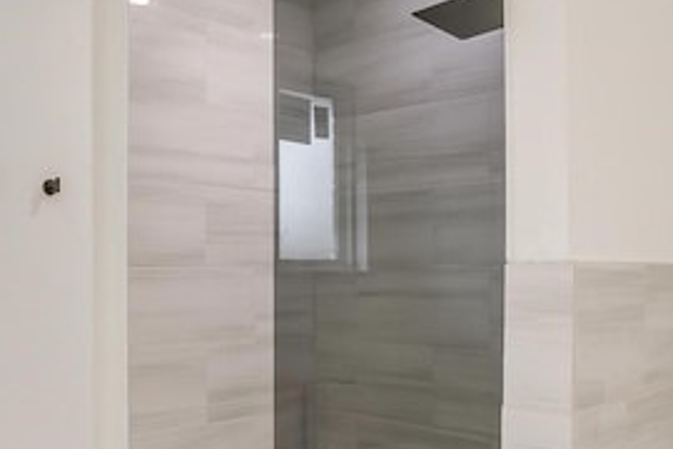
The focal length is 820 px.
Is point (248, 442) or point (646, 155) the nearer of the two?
point (646, 155)

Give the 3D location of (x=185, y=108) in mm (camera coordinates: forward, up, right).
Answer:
(3043, 431, -573)

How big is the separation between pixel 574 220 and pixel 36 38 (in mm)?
1830

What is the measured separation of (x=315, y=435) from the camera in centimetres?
309

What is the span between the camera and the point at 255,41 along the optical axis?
3303mm

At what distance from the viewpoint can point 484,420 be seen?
8.24ft

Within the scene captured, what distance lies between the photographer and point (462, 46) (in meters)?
2.55

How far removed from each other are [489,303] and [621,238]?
543mm

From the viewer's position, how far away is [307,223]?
307 centimetres

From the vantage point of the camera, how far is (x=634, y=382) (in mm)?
2029

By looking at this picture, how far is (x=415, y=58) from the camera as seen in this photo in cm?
274

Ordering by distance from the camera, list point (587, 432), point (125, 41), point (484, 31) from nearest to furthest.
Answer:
point (587, 432), point (484, 31), point (125, 41)

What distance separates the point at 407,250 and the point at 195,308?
0.84 m

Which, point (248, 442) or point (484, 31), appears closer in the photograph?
point (484, 31)

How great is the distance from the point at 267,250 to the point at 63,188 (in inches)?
35.2

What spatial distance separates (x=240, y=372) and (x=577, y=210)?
68.0 inches

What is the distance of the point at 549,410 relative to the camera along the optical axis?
180 centimetres

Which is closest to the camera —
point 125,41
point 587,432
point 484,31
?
point 587,432

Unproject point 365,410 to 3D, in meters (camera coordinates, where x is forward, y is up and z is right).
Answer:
(2.92, -0.67, 0.10)

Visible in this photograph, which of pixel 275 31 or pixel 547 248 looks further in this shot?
pixel 275 31

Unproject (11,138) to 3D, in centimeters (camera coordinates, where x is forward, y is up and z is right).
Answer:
(257, 28, -106)

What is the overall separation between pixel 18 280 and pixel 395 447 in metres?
1.40

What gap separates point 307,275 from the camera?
307cm
